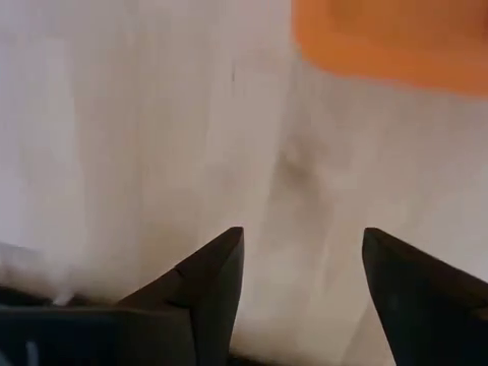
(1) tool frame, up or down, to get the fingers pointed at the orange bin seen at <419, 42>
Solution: up
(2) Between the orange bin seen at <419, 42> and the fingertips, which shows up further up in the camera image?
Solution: the orange bin seen at <419, 42>
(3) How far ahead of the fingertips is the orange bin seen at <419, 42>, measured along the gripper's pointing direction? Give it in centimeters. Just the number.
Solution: 9.2
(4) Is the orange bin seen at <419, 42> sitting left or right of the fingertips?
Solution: right
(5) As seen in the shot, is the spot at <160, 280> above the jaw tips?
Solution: no
